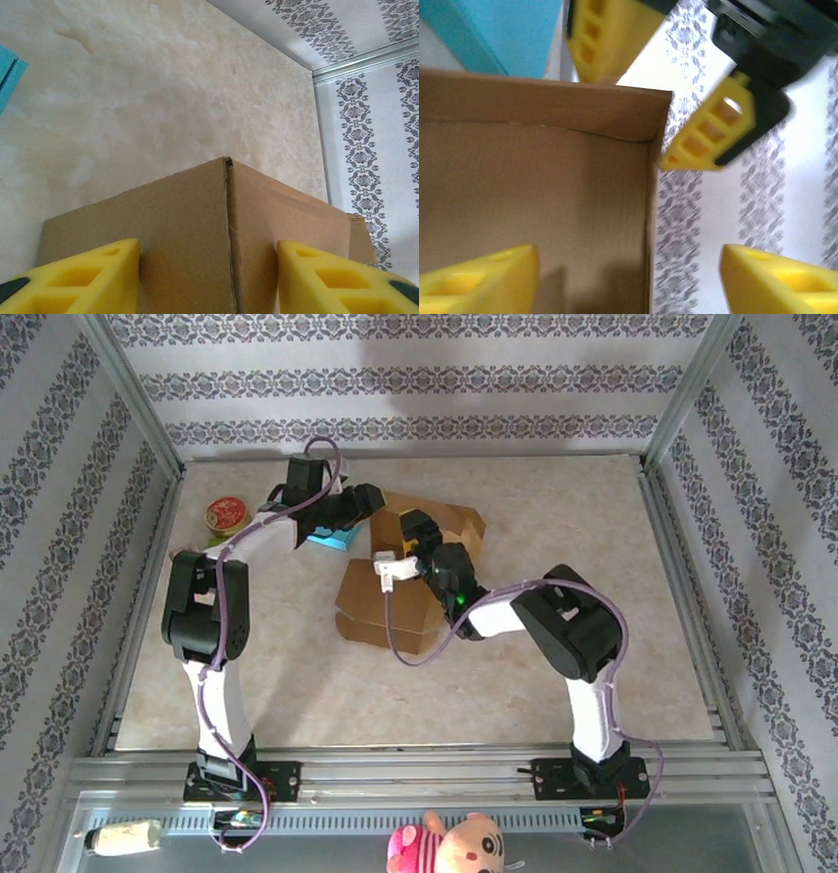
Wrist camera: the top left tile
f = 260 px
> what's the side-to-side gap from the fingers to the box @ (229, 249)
Right by 0.6 centimetres
